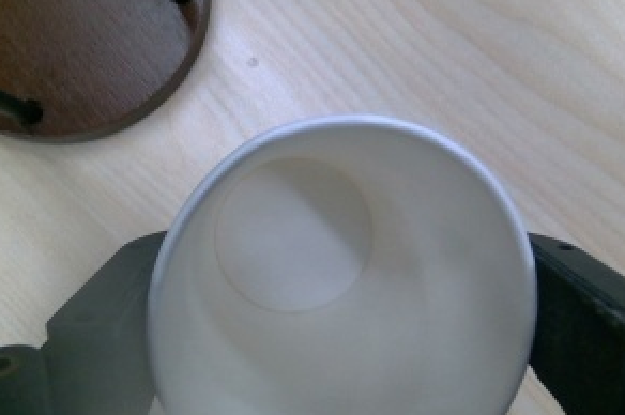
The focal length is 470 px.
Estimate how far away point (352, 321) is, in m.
0.131
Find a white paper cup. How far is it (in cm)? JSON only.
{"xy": [341, 319], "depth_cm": 13.6}
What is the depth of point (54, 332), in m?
0.064
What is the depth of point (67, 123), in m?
0.153
